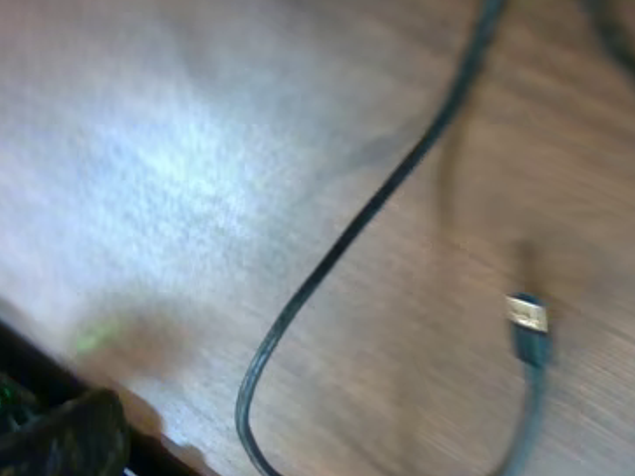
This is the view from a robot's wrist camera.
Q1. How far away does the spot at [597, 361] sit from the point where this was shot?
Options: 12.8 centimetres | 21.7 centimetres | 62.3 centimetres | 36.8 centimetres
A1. 21.7 centimetres

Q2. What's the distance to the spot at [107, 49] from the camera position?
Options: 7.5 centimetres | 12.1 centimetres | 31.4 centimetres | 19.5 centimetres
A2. 31.4 centimetres

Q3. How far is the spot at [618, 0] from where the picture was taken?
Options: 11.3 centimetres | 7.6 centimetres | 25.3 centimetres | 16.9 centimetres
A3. 16.9 centimetres

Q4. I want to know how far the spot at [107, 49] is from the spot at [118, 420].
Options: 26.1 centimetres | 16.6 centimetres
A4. 26.1 centimetres

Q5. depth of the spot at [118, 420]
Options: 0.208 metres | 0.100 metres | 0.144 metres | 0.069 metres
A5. 0.100 metres

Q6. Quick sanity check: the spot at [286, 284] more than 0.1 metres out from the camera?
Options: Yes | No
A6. Yes

